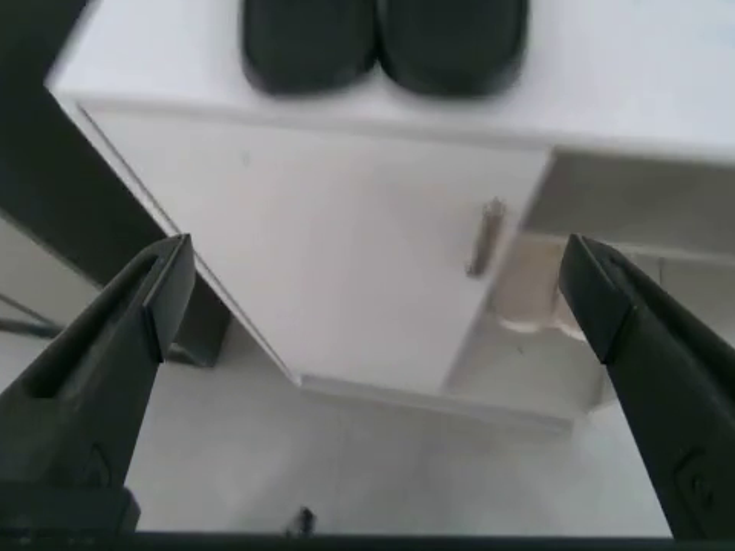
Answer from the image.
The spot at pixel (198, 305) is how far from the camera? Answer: 37.0 inches
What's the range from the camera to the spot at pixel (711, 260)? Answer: 18.7 inches
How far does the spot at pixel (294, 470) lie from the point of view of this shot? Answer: 39.3 inches
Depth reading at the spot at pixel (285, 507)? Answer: 38.5 inches
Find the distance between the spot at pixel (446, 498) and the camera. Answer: 37.7 inches
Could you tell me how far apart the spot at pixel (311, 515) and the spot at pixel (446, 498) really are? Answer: 10.3 inches
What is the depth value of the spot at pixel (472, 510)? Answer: 37.3 inches
